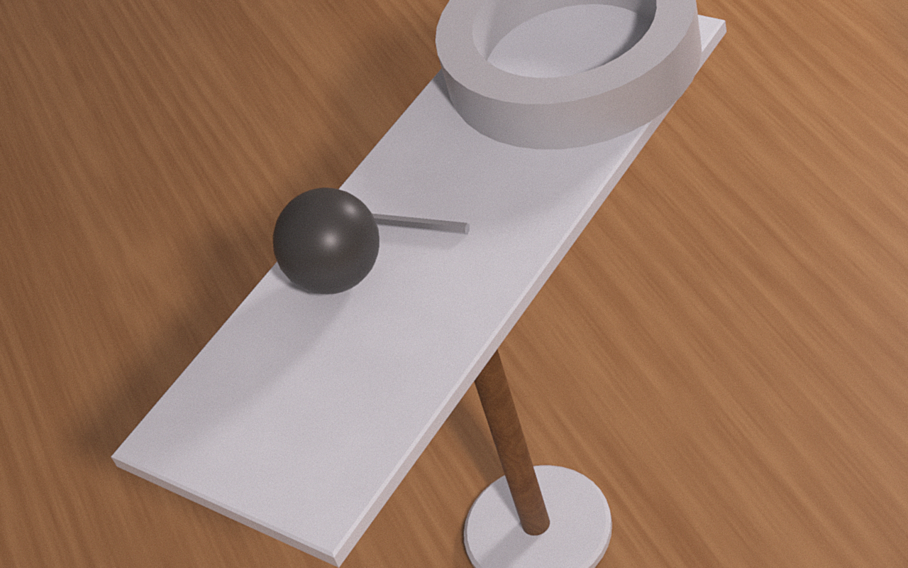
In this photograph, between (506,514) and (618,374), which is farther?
(618,374)

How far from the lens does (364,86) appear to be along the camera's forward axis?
1.038 m

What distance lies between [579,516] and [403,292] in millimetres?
214

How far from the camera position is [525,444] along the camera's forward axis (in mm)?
720

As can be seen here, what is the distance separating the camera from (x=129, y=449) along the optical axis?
575mm

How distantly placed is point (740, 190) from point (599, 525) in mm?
237

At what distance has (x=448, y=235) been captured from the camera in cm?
61.4

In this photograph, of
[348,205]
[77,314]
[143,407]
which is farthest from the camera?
[77,314]

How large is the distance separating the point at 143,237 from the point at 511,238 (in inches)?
17.14

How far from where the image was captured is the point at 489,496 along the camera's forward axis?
784 millimetres

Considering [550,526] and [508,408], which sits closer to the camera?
[508,408]

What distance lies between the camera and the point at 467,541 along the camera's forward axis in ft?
2.524

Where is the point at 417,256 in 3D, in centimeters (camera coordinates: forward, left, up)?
(61.0, 1.4, 1.0)

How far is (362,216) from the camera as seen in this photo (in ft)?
1.921

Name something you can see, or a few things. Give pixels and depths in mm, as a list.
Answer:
- ball (325, 241): 577 mm

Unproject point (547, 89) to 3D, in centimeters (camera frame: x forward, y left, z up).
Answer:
(62.2, -3.6, 7.5)

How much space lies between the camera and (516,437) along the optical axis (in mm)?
710

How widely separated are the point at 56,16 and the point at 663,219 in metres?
0.518
